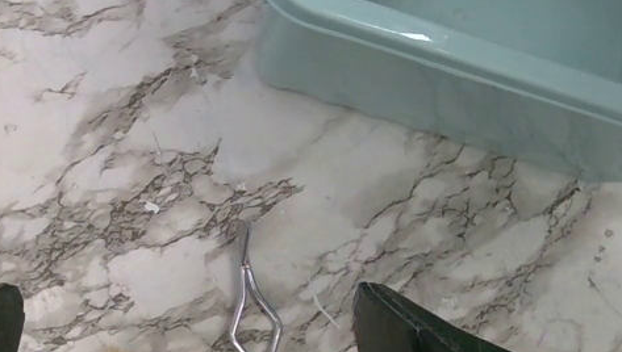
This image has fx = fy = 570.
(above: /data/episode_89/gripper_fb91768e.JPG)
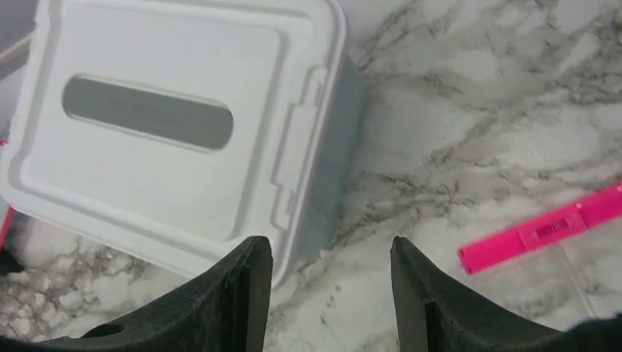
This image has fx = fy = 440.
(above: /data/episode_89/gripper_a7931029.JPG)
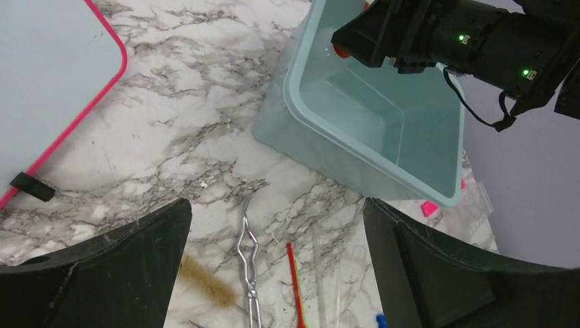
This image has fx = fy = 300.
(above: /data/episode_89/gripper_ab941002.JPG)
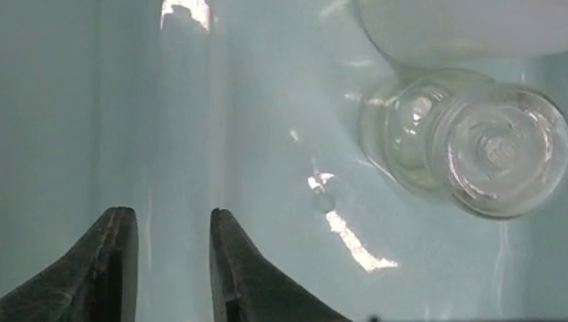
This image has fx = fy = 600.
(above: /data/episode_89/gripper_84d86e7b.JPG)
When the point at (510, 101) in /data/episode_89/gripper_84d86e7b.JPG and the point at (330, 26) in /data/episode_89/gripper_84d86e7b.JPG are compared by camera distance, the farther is the point at (330, 26) in /data/episode_89/gripper_84d86e7b.JPG.
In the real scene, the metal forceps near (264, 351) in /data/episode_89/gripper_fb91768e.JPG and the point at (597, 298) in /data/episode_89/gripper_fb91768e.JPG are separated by 22.1 cm, point to point.
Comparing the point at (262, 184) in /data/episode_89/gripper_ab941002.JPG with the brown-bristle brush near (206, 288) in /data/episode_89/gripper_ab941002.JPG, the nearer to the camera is the brown-bristle brush near (206, 288) in /data/episode_89/gripper_ab941002.JPG.
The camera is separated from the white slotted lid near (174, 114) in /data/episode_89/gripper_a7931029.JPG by 32.9 cm.
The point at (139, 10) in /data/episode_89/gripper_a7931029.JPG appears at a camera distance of 35.4 cm.
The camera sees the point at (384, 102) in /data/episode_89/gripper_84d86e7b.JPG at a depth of 25.8 cm.
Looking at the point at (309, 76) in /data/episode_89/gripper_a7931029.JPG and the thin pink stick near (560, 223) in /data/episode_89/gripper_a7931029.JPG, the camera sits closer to the point at (309, 76) in /data/episode_89/gripper_a7931029.JPG.
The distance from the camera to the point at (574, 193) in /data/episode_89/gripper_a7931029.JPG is 35.1 cm.
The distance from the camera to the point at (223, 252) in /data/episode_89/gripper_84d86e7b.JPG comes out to 10.8 cm.
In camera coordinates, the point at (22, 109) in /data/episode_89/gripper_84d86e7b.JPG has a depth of 14.7 cm.
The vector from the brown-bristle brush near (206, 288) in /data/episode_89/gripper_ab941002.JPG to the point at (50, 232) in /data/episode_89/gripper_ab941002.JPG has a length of 16.5 cm.
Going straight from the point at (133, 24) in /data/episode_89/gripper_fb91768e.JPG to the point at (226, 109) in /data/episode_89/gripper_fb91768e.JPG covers 7.7 cm.
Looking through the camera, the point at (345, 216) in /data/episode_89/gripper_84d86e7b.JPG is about 26.3 cm away.
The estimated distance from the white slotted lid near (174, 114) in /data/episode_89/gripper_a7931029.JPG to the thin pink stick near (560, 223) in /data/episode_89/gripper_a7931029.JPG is 31.7 cm.
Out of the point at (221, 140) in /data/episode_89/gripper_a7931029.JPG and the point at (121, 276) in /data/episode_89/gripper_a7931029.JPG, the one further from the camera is the point at (121, 276) in /data/episode_89/gripper_a7931029.JPG.
